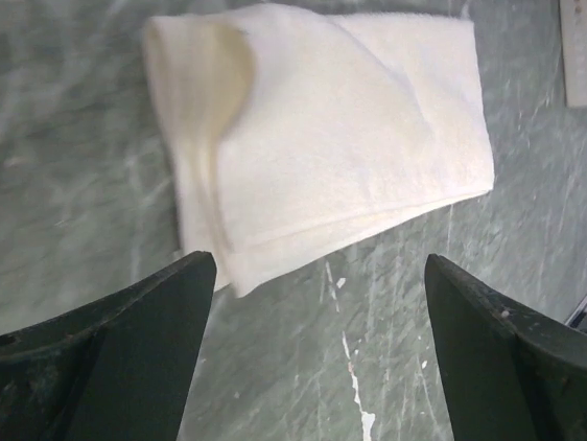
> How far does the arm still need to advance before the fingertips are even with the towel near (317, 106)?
Around 15.4 centimeters forward.
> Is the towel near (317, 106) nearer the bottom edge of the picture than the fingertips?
No.
